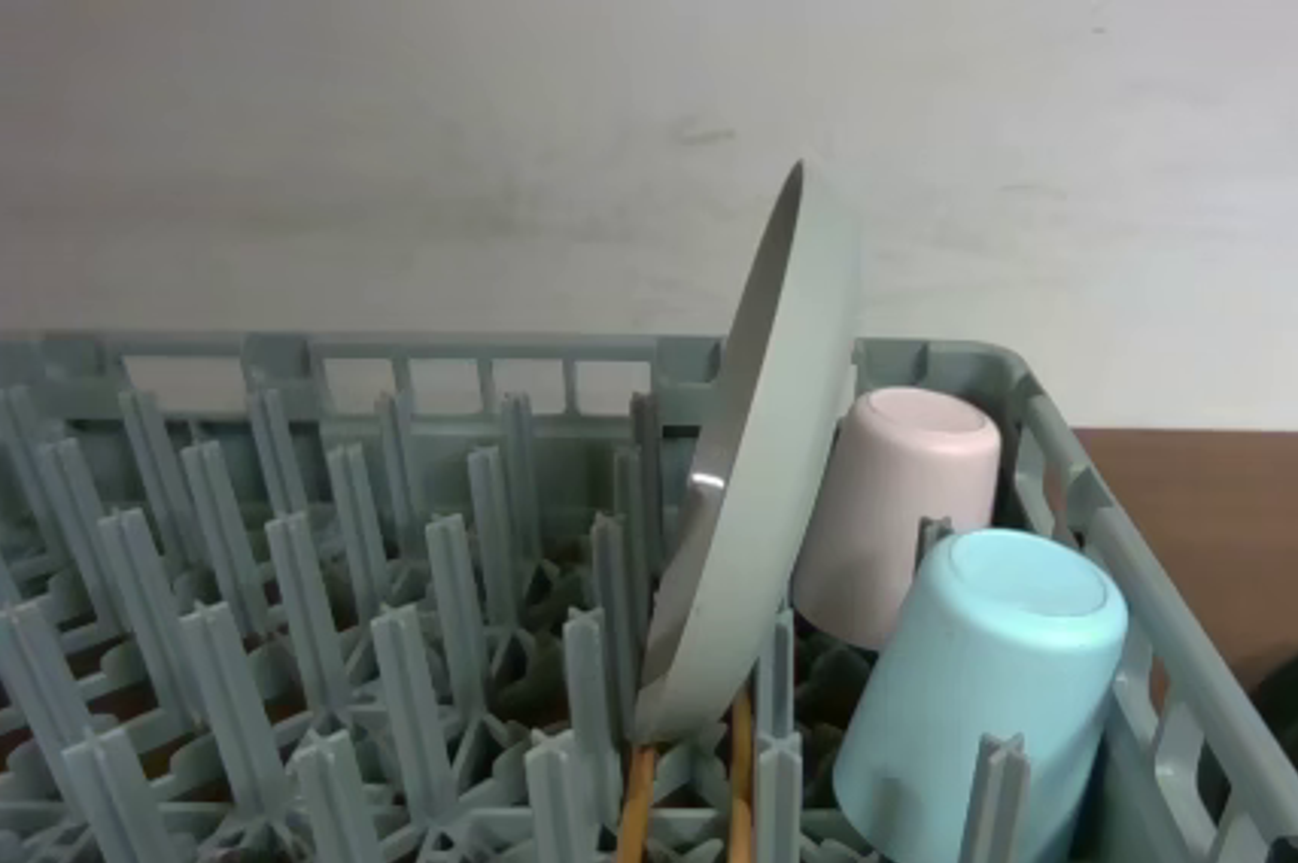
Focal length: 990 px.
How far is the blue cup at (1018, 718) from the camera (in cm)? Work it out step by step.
Real span ≈ 6.3 cm
Edge pixels: (874, 675), (1099, 742)
Apparent span = √((1099 - 874)² + (742 - 675)²) = 235 px
Depth = focal length × real span / apparent span = 990 × 6.3 / 235 = 26.5 cm
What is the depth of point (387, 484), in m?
0.45
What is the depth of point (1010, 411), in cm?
42.3
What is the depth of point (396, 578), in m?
0.43
